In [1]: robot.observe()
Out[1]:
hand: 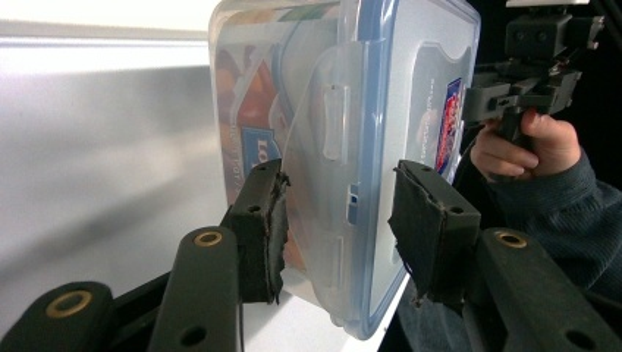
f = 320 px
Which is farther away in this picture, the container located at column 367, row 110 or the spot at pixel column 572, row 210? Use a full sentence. Of the container located at column 367, row 110 and the spot at pixel column 572, row 210, the camera is farther from the spot at pixel column 572, row 210.
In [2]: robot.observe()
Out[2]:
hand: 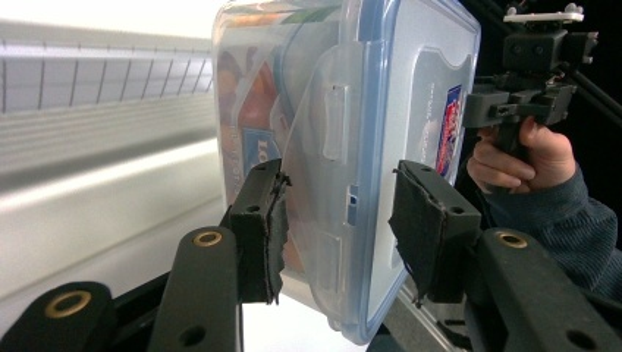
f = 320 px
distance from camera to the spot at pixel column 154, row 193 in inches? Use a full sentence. In camera coordinates, the spot at pixel column 154, row 193 has a depth of 11.9 in.
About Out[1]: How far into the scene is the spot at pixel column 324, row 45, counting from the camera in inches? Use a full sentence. The camera depth at the spot at pixel column 324, row 45 is 3.6 in.
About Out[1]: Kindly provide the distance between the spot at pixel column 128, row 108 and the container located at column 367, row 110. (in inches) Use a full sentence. The distance separating the spot at pixel column 128, row 108 and the container located at column 367, row 110 is roughly 5.0 in.
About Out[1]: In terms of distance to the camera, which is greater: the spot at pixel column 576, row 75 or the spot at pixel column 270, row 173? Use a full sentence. Of the spot at pixel column 576, row 75 and the spot at pixel column 270, row 173, the more remote from the camera is the spot at pixel column 576, row 75.
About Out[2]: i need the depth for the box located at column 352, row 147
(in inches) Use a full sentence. The range from the camera to the box located at column 352, row 147 is 3.8 in.
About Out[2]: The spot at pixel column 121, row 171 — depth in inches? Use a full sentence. From where the picture was taken, the spot at pixel column 121, row 171 is about 11.7 in away.
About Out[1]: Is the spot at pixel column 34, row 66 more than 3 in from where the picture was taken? Yes.
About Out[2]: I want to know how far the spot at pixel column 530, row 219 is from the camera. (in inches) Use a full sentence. The camera sees the spot at pixel column 530, row 219 at a depth of 12.9 in.
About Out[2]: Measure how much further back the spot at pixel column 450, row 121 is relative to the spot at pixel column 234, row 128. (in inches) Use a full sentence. How much farther the spot at pixel column 450, row 121 is than the spot at pixel column 234, row 128 from the camera: 3.0 in.
